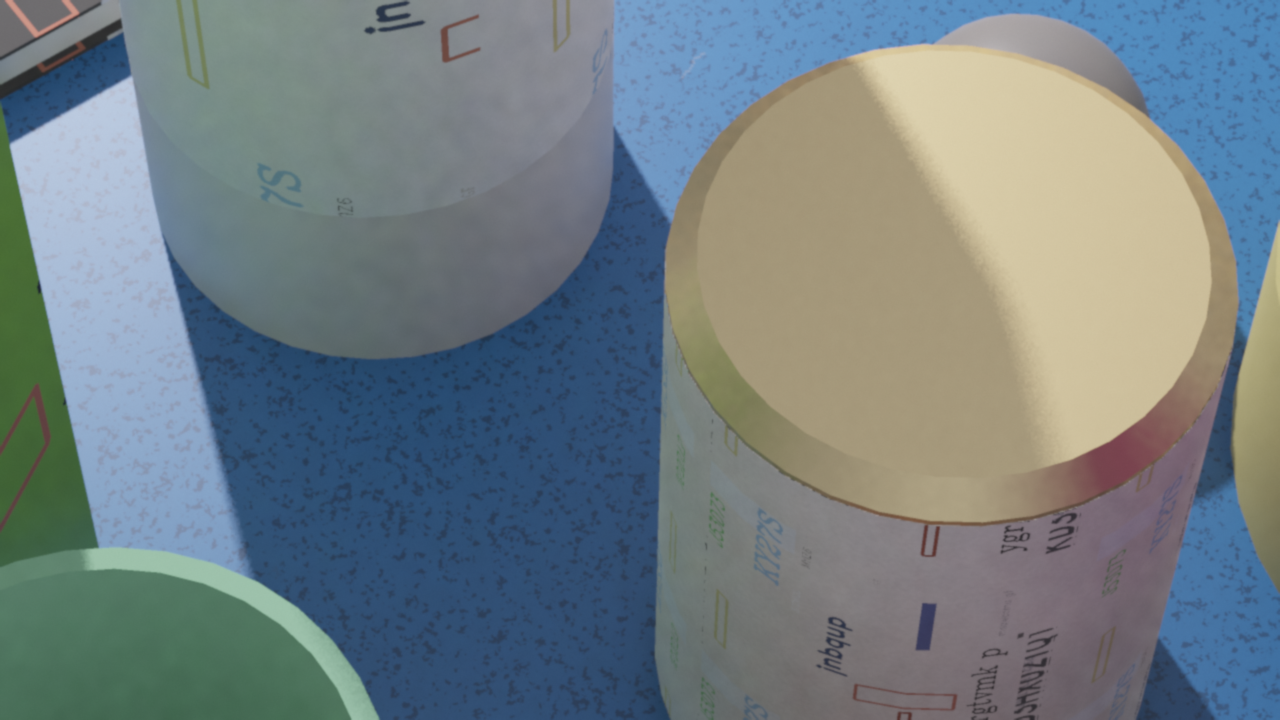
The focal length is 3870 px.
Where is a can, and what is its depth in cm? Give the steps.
Position in the image: (932, 395)
Opposite edges: (662, 378), (1220, 393)
Apparent size = sqrt((1220 - 662)^2 + (393 - 378)^2) = 558 px
Actual size: about 7.2 cm
Depth = focal length * actual size / apparent size = 3870 * 7.2 / 558 = 49.9 cm
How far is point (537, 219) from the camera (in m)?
0.602
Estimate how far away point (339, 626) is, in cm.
59.1
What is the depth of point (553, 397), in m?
0.613
